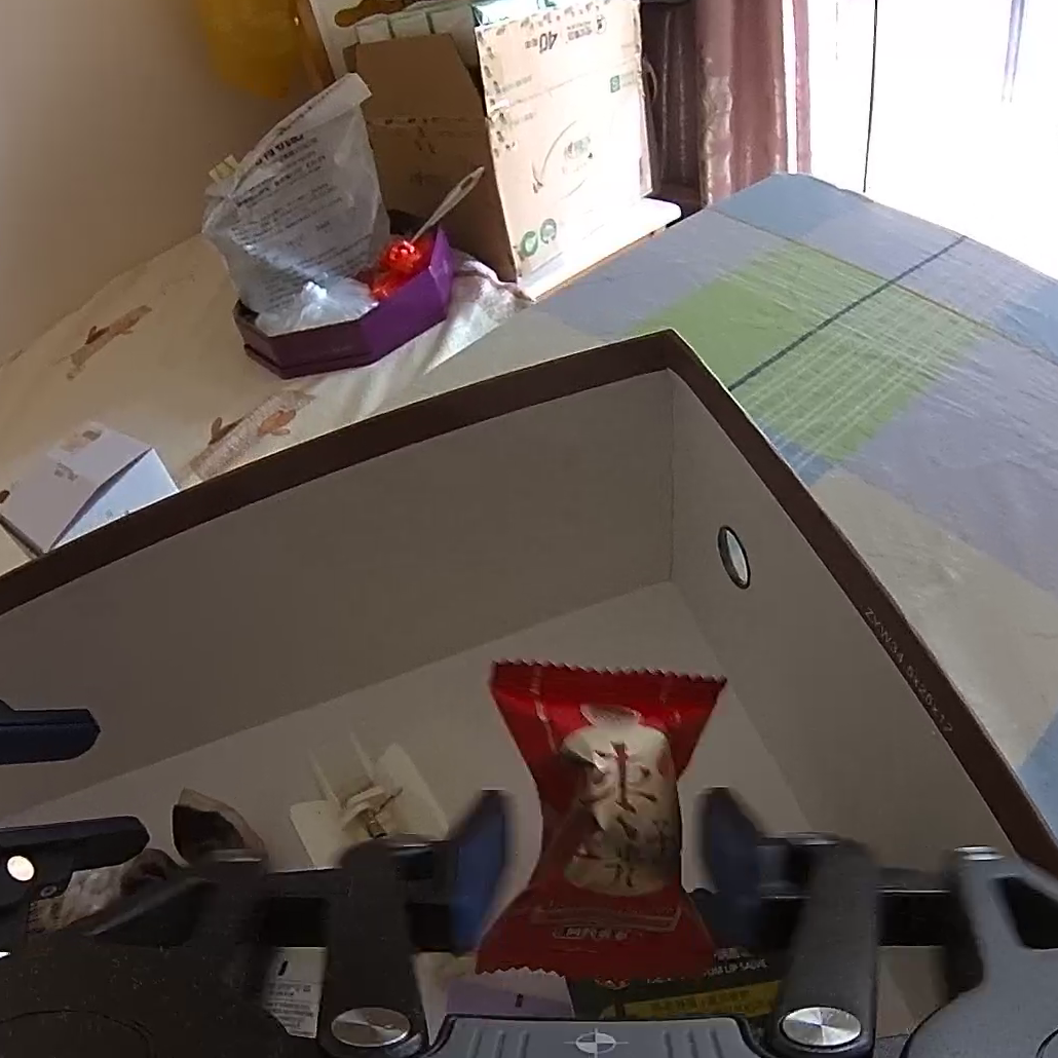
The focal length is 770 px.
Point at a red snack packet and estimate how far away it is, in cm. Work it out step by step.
Location: (605, 743)
Edge pixels: (594, 976), (609, 671)
Size in pixels = sqrt((609 - 594)^2 + (976 - 671)^2) = 305 px
Actual size: about 5.8 cm
Distance = focal length * actual size / size in pixels = 770 * 5.8 / 305 = 14.6 cm
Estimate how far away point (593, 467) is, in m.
0.24
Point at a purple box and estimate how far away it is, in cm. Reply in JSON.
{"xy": [353, 344], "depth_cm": 88.5}
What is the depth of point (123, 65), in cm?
94.3
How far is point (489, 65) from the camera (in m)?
0.81
